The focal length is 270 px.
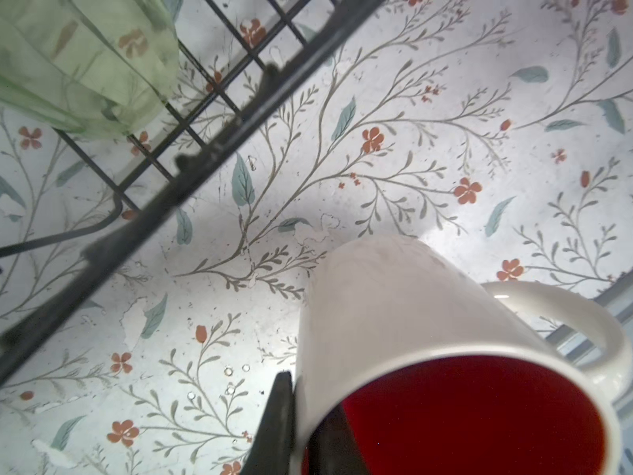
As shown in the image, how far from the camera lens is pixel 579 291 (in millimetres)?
204

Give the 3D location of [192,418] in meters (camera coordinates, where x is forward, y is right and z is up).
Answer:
(0.179, -0.085, -0.116)

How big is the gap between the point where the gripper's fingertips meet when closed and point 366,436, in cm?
4.8

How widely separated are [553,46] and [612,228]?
127mm

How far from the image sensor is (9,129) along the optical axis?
0.488ft

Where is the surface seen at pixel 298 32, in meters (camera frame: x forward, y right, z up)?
(0.162, -0.011, 0.118)

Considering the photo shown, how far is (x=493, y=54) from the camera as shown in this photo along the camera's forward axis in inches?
7.05

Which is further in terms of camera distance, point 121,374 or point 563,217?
point 563,217

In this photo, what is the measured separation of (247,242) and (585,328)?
0.526ft

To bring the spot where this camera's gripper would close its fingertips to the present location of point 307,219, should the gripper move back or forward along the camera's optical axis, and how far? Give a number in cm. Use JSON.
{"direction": "forward", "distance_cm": 8.1}

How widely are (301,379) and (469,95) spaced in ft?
0.637

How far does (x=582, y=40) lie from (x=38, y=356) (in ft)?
1.336

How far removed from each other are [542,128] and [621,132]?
59 mm

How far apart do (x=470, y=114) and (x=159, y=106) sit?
0.640 ft

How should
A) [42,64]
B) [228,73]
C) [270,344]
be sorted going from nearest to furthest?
[42,64], [228,73], [270,344]

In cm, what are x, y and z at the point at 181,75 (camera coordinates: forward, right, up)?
(15.7, -8.2, 9.2)

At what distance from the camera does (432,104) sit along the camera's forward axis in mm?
177

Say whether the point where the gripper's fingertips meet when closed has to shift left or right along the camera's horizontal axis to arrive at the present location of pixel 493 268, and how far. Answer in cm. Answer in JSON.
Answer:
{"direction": "right", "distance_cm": 13.0}

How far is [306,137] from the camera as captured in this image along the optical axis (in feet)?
0.557

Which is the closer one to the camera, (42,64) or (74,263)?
(42,64)

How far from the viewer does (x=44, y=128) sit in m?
0.151

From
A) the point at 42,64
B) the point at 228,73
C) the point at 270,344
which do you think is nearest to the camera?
the point at 42,64

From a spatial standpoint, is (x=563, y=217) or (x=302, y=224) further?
(x=563, y=217)

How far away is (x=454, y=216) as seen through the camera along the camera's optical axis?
0.187m

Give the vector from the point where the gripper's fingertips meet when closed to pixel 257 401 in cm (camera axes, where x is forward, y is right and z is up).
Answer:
(8.9, -3.6, -5.6)

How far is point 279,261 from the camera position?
175mm

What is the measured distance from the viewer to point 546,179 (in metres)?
0.192
